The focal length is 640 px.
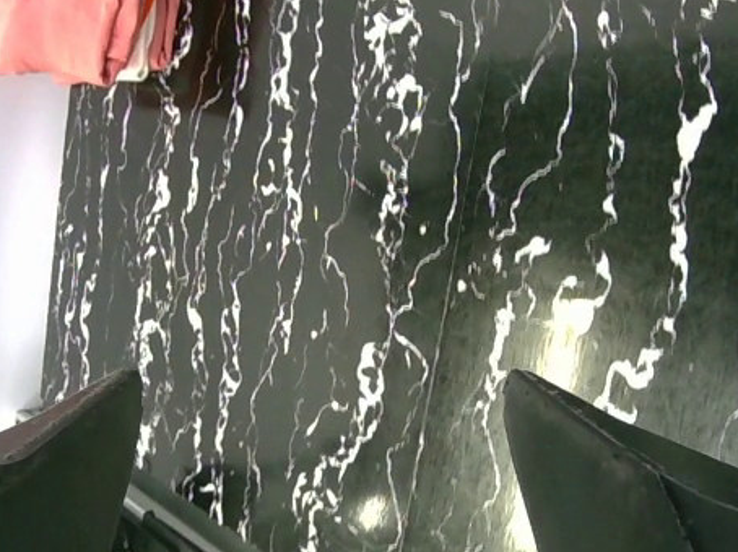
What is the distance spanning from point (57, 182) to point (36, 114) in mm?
96

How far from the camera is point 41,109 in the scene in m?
0.81

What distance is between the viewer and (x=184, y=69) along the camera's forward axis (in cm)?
62.2

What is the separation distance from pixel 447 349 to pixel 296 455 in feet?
0.55

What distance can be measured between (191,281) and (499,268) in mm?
324

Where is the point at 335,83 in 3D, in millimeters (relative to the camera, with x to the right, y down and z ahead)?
(-26, -148, 495)

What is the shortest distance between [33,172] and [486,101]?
0.65 metres

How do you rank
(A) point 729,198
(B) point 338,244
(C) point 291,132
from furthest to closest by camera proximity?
(C) point 291,132 > (B) point 338,244 > (A) point 729,198

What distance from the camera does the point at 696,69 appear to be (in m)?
0.34

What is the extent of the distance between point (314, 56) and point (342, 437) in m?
0.30

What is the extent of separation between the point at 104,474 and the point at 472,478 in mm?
323

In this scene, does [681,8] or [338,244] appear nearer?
[681,8]

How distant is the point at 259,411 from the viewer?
53.6 centimetres

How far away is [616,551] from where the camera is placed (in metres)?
0.09

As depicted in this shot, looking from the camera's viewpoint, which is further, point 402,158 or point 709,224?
point 402,158

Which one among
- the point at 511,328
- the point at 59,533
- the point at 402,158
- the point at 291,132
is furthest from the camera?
the point at 291,132

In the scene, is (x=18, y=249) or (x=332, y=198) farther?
(x=18, y=249)

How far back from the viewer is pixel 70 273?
0.76 metres

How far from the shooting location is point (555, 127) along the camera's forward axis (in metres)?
0.38

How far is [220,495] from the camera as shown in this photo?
1.850 feet

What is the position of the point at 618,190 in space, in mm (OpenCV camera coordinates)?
(136, -46, 358)

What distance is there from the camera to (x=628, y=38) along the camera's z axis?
35.9 centimetres

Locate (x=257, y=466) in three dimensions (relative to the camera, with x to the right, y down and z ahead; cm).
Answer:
(-9.6, 16.4, 53.5)
